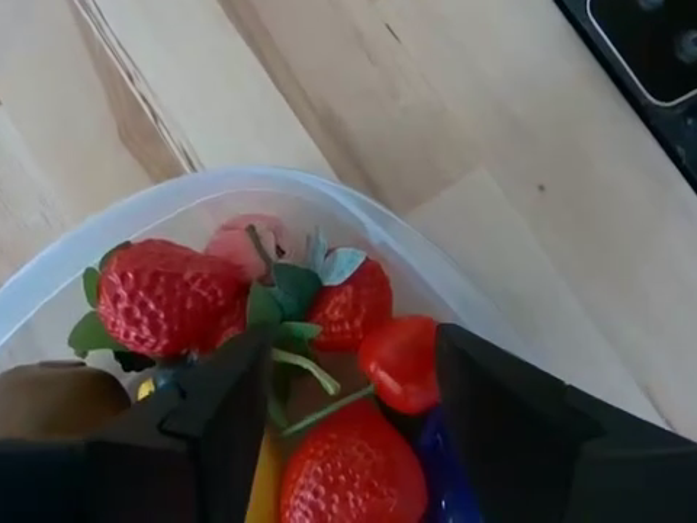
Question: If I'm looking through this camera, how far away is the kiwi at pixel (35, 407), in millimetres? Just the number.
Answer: 118

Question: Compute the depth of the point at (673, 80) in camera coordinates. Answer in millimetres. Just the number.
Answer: 149

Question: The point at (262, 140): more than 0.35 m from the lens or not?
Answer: no

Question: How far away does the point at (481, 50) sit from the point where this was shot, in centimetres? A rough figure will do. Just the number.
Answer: 15

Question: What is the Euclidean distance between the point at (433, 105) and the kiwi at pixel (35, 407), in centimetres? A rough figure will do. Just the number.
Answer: 14

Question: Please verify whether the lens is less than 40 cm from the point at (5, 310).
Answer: yes

